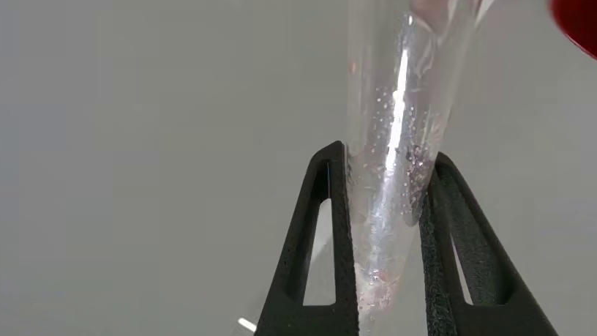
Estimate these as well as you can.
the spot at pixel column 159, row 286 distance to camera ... 46 cm
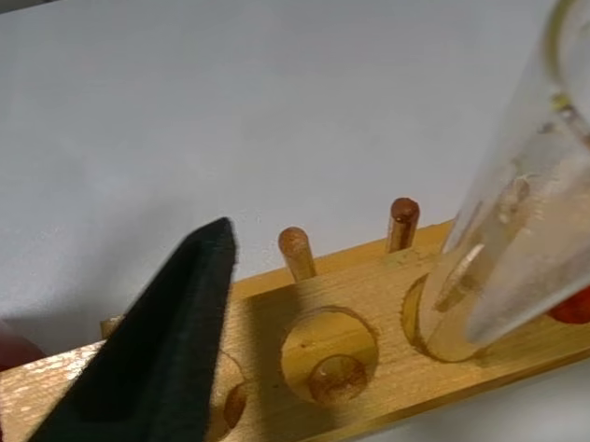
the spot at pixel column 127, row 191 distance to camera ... 25 cm
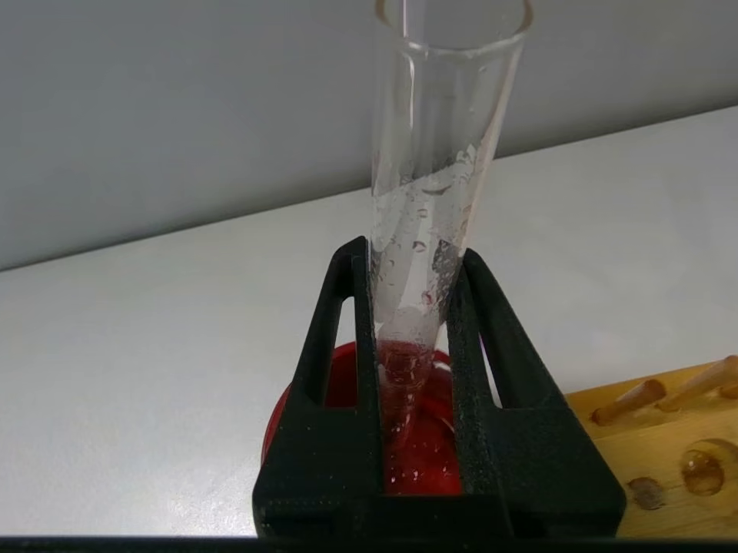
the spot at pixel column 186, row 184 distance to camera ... 30 cm
